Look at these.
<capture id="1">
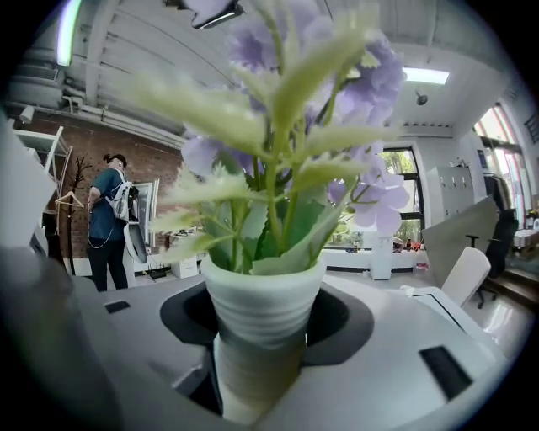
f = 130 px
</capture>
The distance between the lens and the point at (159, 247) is 6.2 feet.
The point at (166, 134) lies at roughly 5.6 feet from the camera.
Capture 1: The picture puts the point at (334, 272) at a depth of 7.2 feet.
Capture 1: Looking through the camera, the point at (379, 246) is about 5.3 feet away.
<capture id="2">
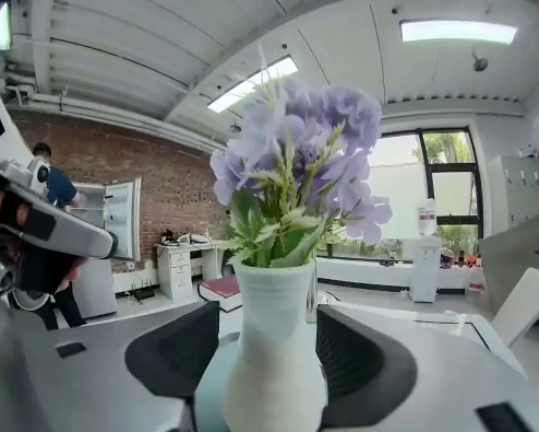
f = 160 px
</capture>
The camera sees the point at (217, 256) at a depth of 8.8 feet.
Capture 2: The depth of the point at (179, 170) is 8.8 feet.
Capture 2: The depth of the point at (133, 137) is 6.6 feet.
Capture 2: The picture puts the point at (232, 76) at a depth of 5.8 feet.
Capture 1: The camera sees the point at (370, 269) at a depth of 6.1 feet.
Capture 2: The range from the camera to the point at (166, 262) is 6.6 feet.
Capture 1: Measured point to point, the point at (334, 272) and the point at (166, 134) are 13.5 feet apart.
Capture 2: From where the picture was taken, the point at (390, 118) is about 6.8 feet away.
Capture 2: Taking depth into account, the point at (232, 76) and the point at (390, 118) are 7.9 feet apart.
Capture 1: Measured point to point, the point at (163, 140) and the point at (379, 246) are 14.0 feet apart.
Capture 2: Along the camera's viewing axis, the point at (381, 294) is 6.4 feet out.
